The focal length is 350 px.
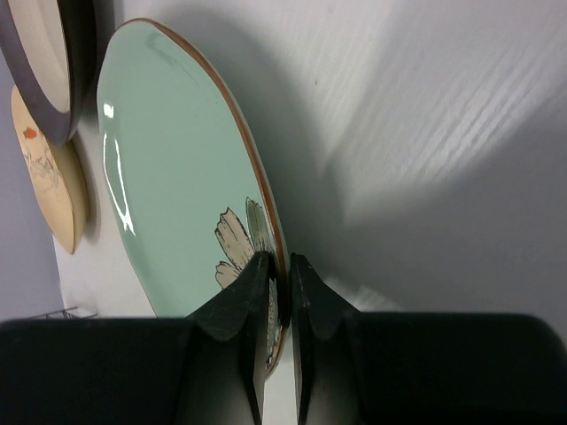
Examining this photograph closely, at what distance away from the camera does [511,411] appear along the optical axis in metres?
0.03

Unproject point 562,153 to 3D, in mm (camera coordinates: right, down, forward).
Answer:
(64, -13, 78)

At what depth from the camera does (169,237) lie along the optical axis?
0.734ft

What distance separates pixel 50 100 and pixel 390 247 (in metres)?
0.34

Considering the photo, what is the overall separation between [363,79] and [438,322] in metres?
0.09

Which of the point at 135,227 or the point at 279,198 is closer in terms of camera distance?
the point at 279,198

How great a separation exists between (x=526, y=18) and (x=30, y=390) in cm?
10.5

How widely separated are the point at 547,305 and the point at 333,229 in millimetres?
68

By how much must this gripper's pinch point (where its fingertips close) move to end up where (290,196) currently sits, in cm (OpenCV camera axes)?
(0.4, -2.7, -0.4)

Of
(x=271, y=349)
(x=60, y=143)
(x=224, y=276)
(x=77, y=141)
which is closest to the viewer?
(x=271, y=349)

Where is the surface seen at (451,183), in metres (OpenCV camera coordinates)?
(0.048, -0.008, 0.097)

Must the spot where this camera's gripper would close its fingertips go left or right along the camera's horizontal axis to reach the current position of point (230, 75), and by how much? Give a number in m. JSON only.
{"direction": "left", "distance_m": 0.021}

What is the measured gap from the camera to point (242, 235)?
0.16 meters

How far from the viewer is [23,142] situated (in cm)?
45.4

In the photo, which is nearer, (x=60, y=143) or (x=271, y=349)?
(x=271, y=349)

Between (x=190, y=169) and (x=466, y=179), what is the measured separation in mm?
131

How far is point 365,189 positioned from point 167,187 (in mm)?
128

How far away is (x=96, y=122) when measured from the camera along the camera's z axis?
0.961 ft

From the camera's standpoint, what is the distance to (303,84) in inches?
4.85

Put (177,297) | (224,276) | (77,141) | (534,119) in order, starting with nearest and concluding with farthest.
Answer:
(534,119)
(224,276)
(177,297)
(77,141)

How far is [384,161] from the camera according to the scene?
0.11 meters

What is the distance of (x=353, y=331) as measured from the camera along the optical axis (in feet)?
0.12

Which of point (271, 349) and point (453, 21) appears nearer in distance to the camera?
point (453, 21)

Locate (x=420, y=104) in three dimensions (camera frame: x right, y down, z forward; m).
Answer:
(0.039, -0.030, 0.097)

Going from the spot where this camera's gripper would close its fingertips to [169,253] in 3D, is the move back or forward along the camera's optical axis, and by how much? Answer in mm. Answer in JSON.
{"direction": "forward", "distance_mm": 82}

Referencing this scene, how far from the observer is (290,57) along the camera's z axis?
0.12 metres

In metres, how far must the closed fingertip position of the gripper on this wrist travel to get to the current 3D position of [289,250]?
0.008
